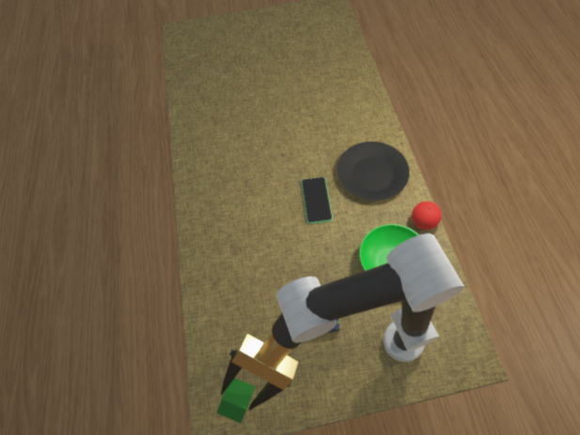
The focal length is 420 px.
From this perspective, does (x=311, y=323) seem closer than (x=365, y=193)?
Yes

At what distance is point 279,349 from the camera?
26.92 inches

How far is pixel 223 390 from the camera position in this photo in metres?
0.811

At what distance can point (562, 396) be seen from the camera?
152.3cm

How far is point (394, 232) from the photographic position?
110.7cm

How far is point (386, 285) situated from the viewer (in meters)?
0.546

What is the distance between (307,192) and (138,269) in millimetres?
1040

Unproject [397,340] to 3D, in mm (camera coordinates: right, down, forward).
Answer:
(241, 274, 929)

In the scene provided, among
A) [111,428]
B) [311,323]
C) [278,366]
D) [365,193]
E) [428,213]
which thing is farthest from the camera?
[111,428]

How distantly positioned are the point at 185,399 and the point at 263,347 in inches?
42.60

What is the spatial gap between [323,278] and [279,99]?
0.641m

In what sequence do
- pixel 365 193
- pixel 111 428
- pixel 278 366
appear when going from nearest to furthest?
pixel 278 366, pixel 365 193, pixel 111 428

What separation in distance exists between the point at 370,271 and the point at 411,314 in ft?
0.478

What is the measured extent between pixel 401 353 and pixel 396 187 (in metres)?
0.461

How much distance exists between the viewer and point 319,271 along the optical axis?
109.6 cm

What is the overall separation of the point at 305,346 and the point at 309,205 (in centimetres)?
38.4

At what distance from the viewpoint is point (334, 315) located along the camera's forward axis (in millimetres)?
602

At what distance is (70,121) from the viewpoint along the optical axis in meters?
2.350

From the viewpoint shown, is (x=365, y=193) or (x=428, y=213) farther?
(x=365, y=193)

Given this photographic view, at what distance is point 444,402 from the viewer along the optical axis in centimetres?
154.4

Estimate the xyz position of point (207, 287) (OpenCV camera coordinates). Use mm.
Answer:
(-211, 180, 1097)

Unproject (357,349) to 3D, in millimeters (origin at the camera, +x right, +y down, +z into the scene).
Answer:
(161, 312, 995)
